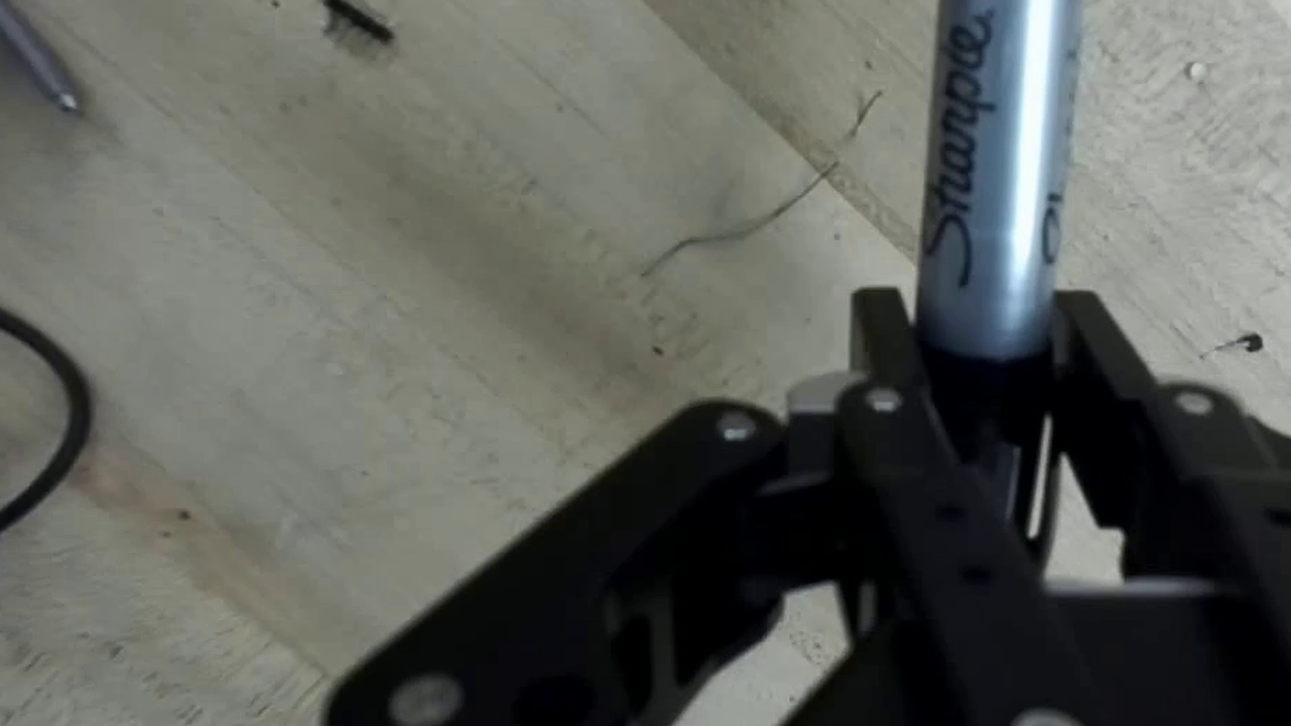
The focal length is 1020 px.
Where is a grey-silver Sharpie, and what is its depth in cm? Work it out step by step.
Pixel: (996, 162)
Opposite edges: (937, 45), (1079, 57)
Apparent size = sqrt((1079 - 937)^2 + (57 - 45)^2) = 143 px
Real size: about 2.0 cm
Distance from the camera = focal length * real size / apparent size = 1020 * 2.0 / 143 = 14.3 cm
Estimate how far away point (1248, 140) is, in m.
0.224
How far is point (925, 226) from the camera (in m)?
0.156
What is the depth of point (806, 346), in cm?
24.0
